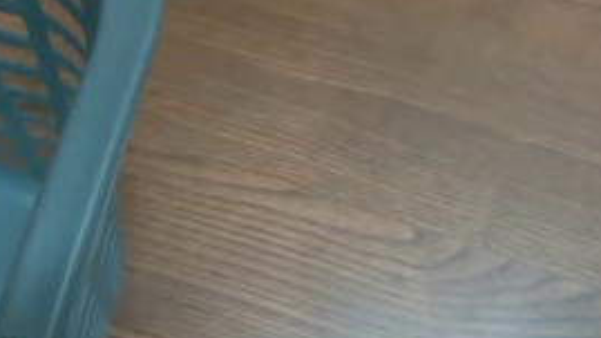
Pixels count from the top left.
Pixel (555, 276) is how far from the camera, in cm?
Around 47.8 cm.
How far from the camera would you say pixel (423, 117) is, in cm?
Around 51.4 cm.
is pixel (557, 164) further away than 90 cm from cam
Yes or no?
No.
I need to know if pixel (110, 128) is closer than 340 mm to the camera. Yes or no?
Yes.
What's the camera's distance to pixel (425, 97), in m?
Around 0.520 m.
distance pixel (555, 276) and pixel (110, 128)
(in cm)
Around 37.2 cm.
